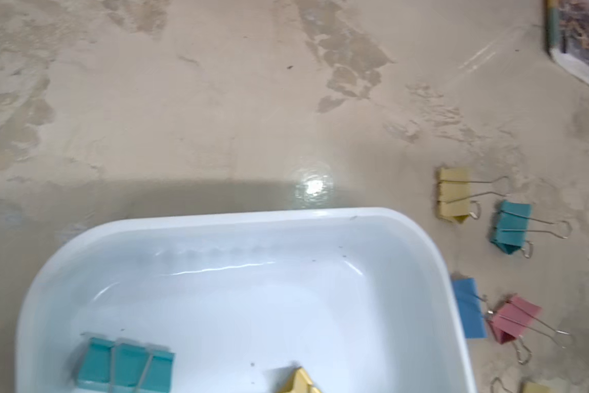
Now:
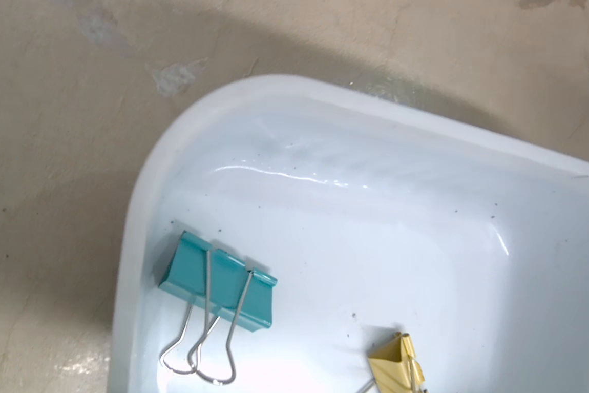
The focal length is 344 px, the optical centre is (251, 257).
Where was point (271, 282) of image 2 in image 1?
[169, 357]
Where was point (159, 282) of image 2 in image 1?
[75, 383]
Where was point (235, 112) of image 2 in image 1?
[80, 253]
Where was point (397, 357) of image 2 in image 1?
[291, 387]
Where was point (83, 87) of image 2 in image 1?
[3, 258]
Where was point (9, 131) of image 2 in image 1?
out of view
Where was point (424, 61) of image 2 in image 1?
[260, 166]
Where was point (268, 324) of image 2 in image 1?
[168, 390]
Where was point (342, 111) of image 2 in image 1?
[154, 231]
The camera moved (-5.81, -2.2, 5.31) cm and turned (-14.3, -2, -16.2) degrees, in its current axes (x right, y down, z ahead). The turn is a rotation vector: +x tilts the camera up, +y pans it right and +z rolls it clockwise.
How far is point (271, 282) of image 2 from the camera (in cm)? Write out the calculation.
In image 1: (169, 357)
Lens distortion: small, but non-square pixels can throw off triangulation
Estimated depth ≈ 16.5 cm
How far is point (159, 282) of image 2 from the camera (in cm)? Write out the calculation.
In image 1: (75, 383)
Lens distortion: small, but non-square pixels can throw off triangulation
Estimated depth ≈ 15.2 cm
